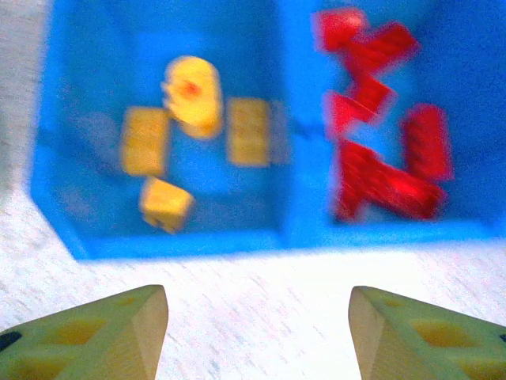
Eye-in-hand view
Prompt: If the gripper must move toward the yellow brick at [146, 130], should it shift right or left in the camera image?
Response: left

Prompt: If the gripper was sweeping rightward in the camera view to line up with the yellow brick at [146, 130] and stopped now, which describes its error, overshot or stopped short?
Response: overshot

